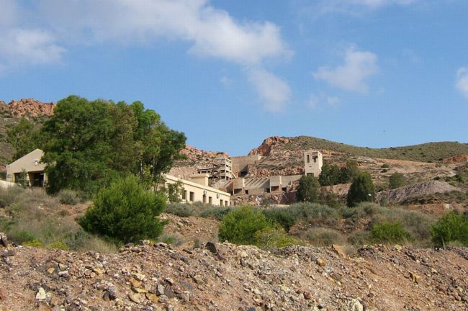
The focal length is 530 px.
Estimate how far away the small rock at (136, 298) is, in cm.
797.7
